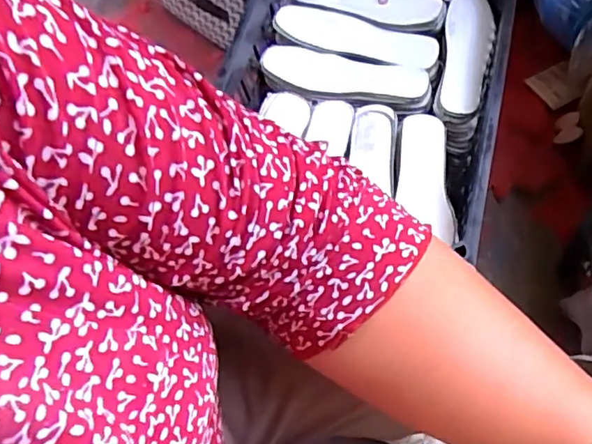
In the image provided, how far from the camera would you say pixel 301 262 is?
28.2cm

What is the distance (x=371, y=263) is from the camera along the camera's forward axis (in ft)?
0.908

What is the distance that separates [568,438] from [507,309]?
0.237ft

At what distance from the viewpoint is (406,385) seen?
10.54 inches

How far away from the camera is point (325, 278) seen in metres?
0.281

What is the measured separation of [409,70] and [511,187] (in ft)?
0.877

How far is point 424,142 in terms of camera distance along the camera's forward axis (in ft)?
2.427

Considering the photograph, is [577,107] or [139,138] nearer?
[139,138]

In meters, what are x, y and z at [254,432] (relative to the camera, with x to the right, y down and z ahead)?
(-0.029, 0.156, 0.413)

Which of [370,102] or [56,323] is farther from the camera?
[370,102]

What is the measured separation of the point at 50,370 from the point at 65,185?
66mm

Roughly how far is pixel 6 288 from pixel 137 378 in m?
0.065

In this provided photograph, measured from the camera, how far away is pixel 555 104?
0.936 m

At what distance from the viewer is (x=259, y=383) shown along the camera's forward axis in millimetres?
396

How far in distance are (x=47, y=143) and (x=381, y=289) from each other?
0.502 ft

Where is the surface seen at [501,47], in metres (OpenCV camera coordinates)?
(0.281, -0.237, 0.742)

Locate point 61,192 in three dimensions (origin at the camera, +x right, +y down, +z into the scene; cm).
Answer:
(-8.1, -1.0, 22.0)

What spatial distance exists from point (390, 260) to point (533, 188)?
0.686 m

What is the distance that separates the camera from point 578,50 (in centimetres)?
80.8

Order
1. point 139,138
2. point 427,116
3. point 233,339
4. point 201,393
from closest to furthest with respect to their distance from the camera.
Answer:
point 139,138 < point 201,393 < point 233,339 < point 427,116

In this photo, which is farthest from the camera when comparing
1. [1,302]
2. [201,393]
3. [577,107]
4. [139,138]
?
[577,107]

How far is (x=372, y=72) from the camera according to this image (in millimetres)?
799

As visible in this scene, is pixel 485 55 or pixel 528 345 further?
pixel 485 55
